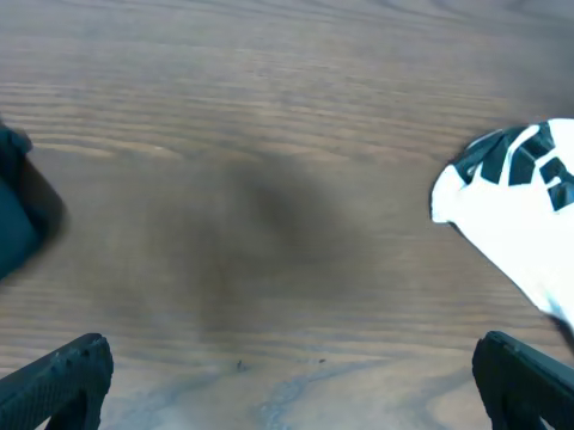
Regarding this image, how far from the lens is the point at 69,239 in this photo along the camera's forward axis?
318 millimetres

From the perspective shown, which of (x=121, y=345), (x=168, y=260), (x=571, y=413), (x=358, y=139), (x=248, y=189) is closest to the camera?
(x=571, y=413)

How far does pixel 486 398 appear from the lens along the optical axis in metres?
0.090

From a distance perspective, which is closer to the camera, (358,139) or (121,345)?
(121,345)

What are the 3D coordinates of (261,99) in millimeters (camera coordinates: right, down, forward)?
(-26, -116, 393)

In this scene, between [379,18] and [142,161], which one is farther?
[379,18]

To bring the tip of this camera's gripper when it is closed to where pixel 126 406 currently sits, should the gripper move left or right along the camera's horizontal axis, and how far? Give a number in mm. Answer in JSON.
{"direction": "left", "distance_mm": 113}

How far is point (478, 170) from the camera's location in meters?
0.355

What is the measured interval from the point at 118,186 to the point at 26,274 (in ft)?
0.319

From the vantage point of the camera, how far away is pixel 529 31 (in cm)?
47.5

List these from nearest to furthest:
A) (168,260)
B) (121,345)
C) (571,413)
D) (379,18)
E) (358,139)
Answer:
(571,413), (121,345), (168,260), (358,139), (379,18)

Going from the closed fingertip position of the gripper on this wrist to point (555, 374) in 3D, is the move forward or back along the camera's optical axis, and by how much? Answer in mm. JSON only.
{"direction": "back", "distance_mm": 27}

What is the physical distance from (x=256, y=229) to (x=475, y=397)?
0.217m

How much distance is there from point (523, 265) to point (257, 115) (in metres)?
0.280

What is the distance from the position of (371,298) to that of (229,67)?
0.894ft

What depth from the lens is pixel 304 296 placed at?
0.314 m

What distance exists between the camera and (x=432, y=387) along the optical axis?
294 mm

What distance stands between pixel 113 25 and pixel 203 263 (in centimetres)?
28.8

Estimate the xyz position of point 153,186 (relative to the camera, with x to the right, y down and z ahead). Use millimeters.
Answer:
(-117, -25, 343)

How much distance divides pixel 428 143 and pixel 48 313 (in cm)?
36.7

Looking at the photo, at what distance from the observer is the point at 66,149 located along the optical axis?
1.152ft

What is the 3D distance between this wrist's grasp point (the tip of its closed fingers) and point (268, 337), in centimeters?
21.3

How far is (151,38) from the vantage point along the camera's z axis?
0.414 m

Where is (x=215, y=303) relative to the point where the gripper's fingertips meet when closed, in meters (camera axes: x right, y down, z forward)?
(-0.057, 0.036, 0.211)

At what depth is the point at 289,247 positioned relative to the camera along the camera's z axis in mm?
331

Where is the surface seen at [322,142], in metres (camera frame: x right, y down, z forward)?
(0.034, -0.070, 0.377)
